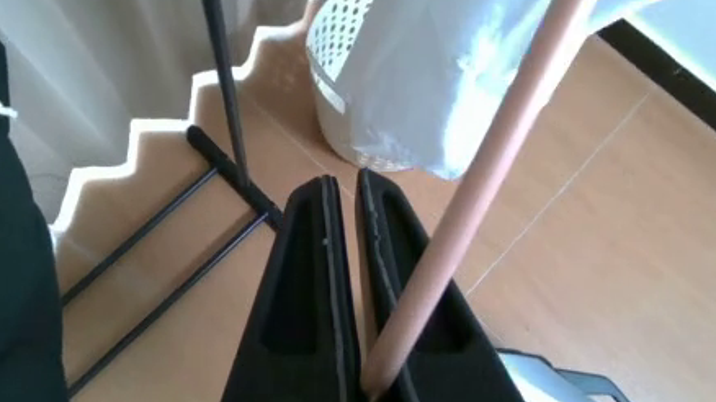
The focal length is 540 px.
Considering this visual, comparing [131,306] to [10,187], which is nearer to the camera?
[10,187]

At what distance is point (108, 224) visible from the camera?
121.1 cm

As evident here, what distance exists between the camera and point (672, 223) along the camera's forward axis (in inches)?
54.53

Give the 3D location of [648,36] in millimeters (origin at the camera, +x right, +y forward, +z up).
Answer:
(767, 1504, 437)

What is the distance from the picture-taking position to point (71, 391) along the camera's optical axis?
3.544ft

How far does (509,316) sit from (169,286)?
78.6 centimetres

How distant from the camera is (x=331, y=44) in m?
1.22

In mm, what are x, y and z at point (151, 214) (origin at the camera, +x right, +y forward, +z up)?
(-494, 1230, -32)

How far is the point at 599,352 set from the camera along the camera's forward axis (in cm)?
125.8

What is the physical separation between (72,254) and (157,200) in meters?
0.23

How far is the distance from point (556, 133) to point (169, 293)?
3.425 ft

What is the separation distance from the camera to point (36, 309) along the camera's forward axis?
422 millimetres

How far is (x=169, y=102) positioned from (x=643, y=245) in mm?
1195

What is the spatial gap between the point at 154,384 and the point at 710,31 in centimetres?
155.1

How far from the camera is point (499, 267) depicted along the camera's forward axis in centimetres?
129.4

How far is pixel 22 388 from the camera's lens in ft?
1.28

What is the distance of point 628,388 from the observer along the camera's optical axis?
1.24 m

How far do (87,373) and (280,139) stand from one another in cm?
70.3

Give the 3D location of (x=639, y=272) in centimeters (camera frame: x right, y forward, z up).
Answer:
(67.0, 133.3, -17.1)

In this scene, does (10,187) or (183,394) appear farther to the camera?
(183,394)

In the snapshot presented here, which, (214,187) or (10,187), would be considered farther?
(214,187)
